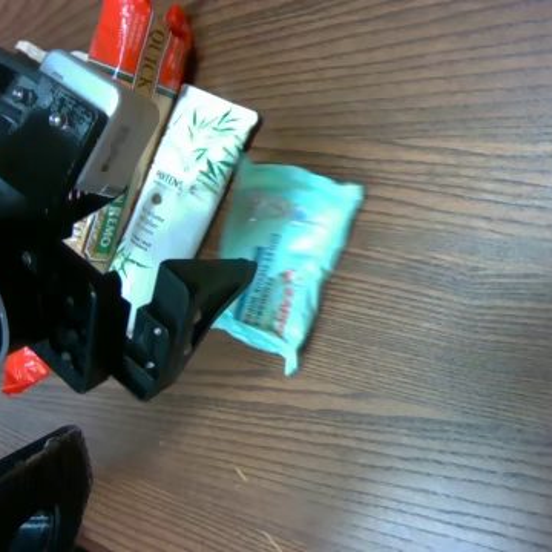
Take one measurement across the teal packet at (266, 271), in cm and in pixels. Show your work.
True span ≈ 12.4 cm
Opposite edges: (240, 339), (305, 170)
Span in pixels = √((305 − 240)² + (339 − 170)²) = 181 px
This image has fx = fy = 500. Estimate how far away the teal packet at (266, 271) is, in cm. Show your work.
Distance = focal length × true span ÷ span in pixels = 500 × 12.4 ÷ 181 = 34.3 cm
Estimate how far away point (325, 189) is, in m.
0.32
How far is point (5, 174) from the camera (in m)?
0.20
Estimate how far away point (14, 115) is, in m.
0.19
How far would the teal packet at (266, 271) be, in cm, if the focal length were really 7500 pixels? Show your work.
Distance = focal length × true span ÷ span in pixels = 7500 × 12.4 ÷ 181 = 513.8 cm
